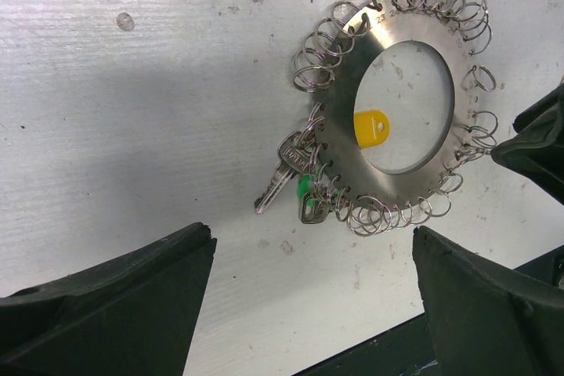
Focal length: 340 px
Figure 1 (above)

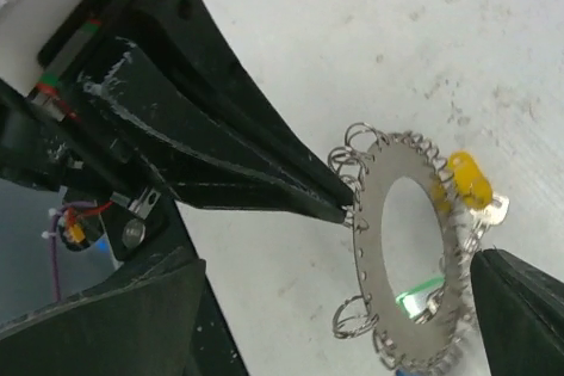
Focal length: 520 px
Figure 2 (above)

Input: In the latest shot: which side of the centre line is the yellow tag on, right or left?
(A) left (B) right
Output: B
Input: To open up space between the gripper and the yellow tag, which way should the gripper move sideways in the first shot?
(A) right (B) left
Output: B
